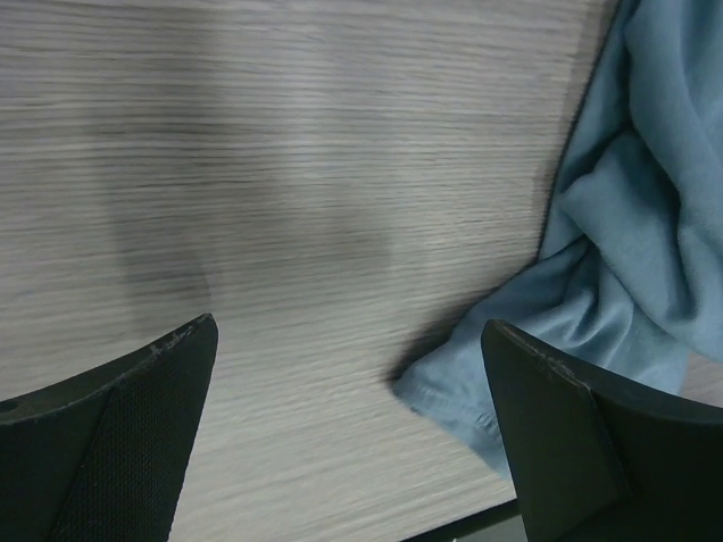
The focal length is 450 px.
Input: Is the separation between the surface at <121, 143> and the camera under 20 cm?
Output: yes
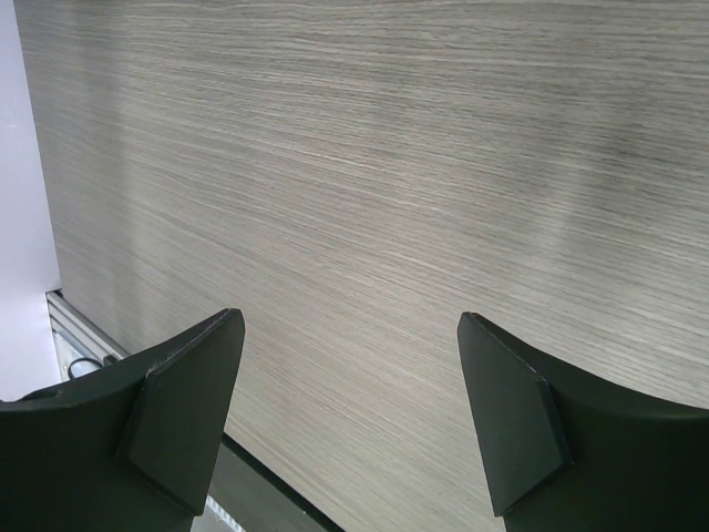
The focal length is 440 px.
Input: Is the separation between the surface at <556, 444> and the camera under 3.4 cm?
Output: no
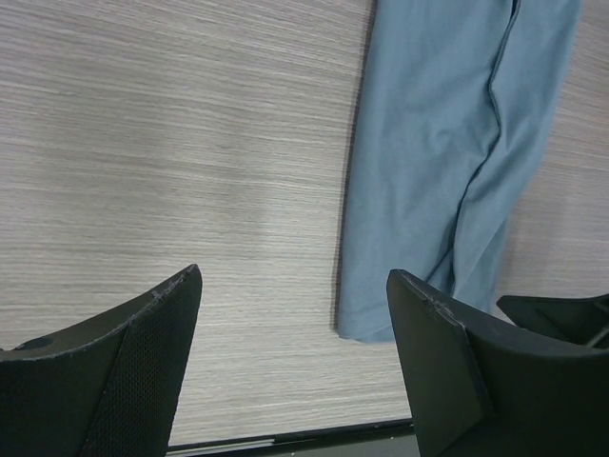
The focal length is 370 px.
Input: Is the separation between the surface at <197, 433> and the camera under 20 cm?
Output: no
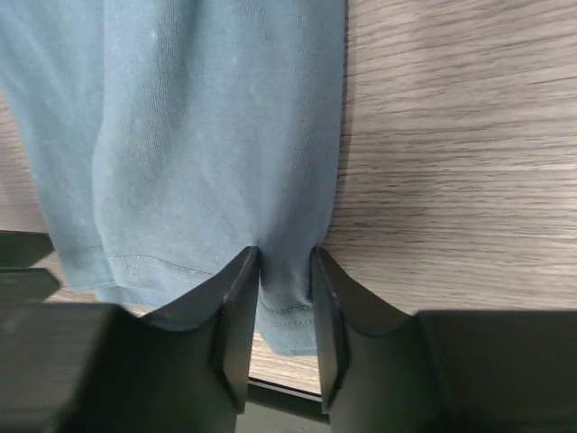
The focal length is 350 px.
Input: Is the separation between the surface at <312, 45> and the camera under 30 cm?
Output: yes
